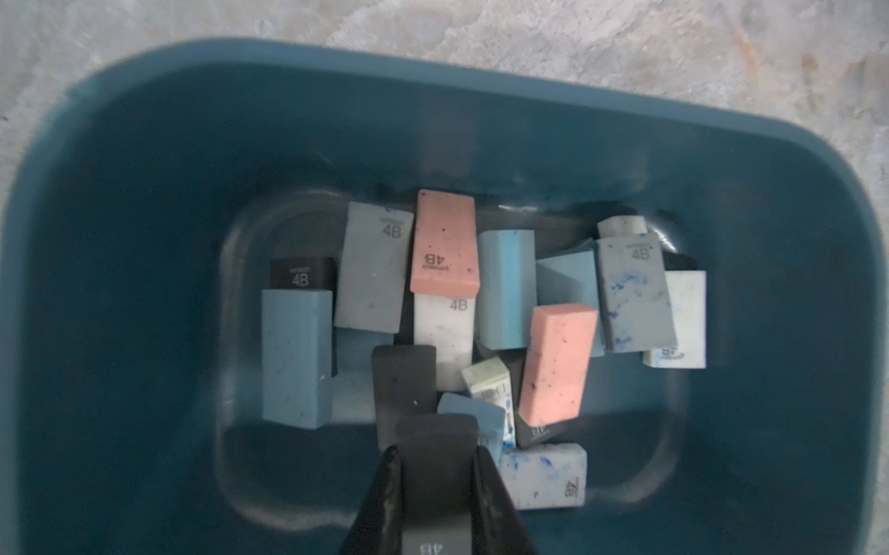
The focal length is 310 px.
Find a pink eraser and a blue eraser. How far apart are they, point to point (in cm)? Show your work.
Pink eraser: at (563, 324), depth ≈ 11.4 cm
Blue eraser: at (297, 311), depth ≈ 10.7 cm
Offset in the image plane ≈ 9.4 cm
Depth offset = 11.4 - 10.7 = 0.7 cm
Total distance = √(offset in the image plane² + depth offset²) = √(9.4² + 0.7²) = 9.4 cm
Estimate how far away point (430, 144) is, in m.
0.10
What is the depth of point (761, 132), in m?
0.09
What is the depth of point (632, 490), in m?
0.16
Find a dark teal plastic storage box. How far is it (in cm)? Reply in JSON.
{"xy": [211, 151], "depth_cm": 9.1}
